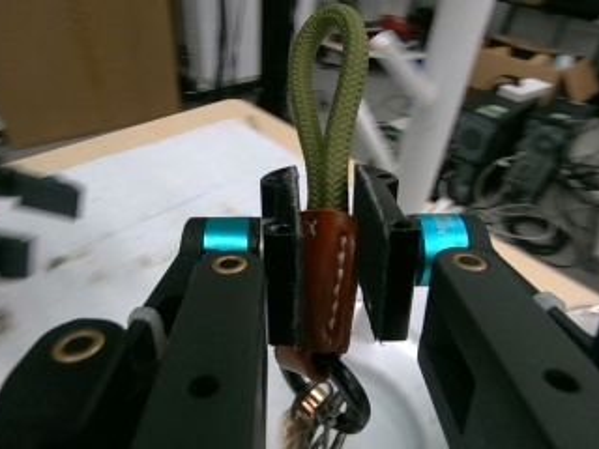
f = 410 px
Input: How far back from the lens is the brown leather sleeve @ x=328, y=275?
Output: 9.4 centimetres.
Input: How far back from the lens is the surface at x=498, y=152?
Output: 152.8 centimetres.
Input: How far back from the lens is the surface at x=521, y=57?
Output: 231.6 centimetres.
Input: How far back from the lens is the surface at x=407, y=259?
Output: 8.3 centimetres.
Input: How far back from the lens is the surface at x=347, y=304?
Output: 9.6 centimetres.
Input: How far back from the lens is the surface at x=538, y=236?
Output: 149.2 centimetres.
